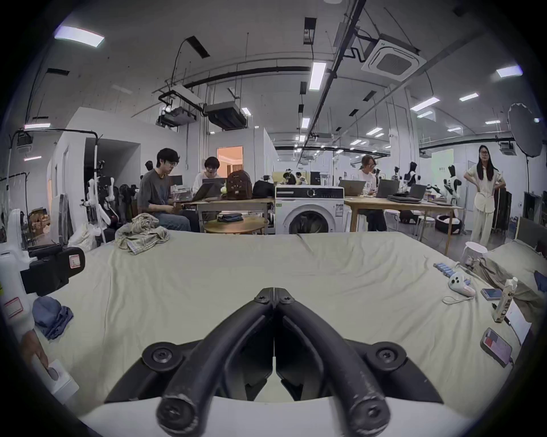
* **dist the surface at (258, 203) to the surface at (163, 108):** 5.74 meters
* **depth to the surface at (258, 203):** 1.41 meters
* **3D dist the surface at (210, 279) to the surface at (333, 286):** 0.39 meters
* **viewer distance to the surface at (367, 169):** 1.94 meters
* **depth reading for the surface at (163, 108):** 3.86 meters
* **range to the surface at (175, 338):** 0.24 meters
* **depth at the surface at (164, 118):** 3.98 meters
